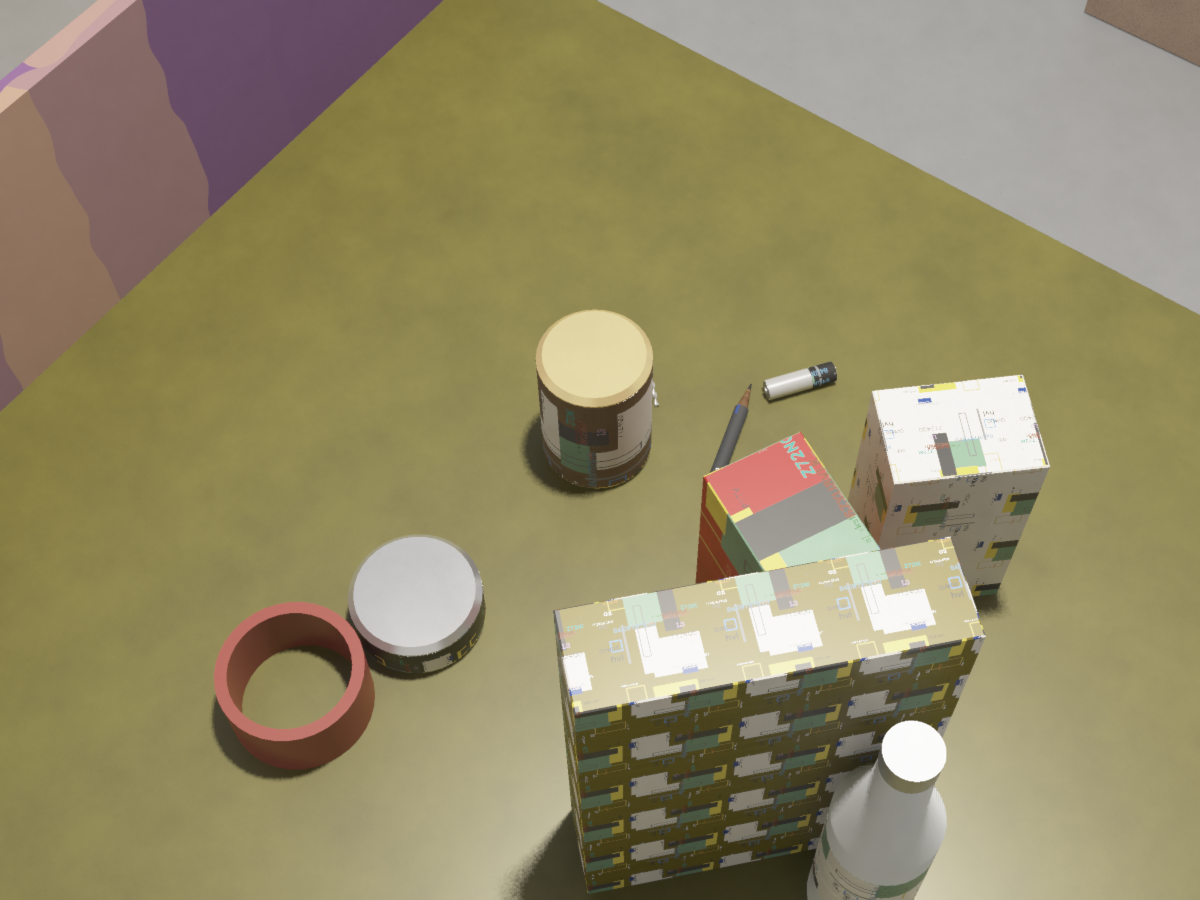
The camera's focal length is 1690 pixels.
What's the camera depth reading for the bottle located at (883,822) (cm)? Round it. It's about 84 centimeters away.
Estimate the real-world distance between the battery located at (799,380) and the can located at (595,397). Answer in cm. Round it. Close to 18 centimeters.
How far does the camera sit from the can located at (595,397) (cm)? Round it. Its depth is about 104 centimeters.
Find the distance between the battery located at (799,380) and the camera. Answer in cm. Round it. The depth is 116 centimeters.
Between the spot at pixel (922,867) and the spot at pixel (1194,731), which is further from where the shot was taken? That's the spot at pixel (1194,731).
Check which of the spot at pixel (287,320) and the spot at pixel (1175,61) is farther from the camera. The spot at pixel (1175,61).
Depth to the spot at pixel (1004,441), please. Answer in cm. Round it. 96 centimeters from the camera.
